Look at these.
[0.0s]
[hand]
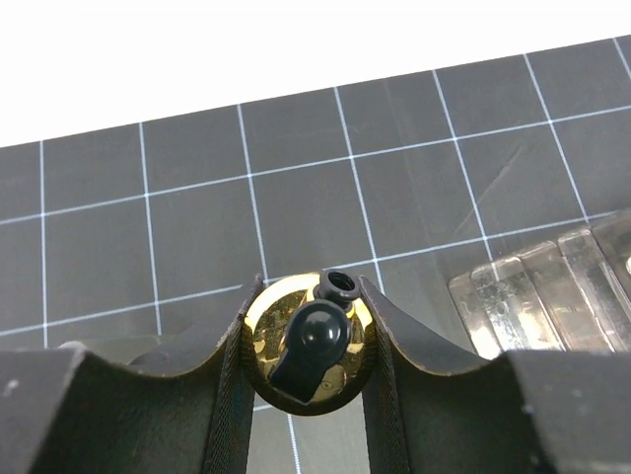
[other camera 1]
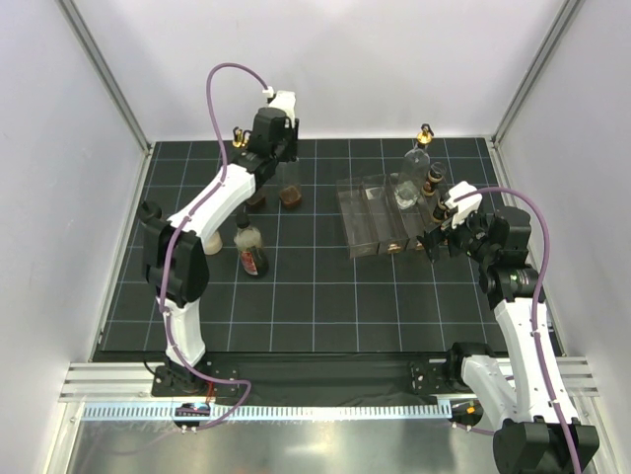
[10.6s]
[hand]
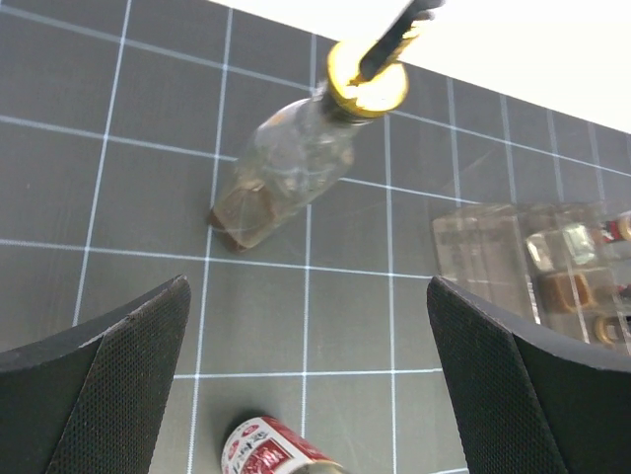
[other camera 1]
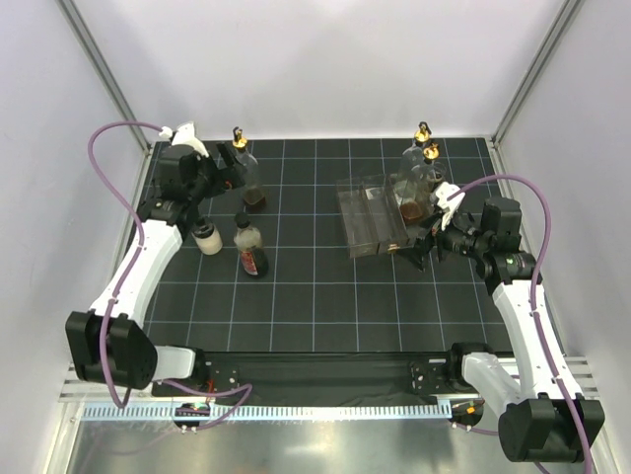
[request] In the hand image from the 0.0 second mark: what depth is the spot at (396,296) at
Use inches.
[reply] around 14.1in
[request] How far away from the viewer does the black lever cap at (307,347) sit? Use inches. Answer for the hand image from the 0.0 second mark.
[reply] around 3.4in
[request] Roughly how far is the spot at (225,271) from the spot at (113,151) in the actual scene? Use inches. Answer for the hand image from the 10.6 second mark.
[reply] around 6.1in
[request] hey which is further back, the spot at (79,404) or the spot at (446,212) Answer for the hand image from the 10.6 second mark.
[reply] the spot at (446,212)
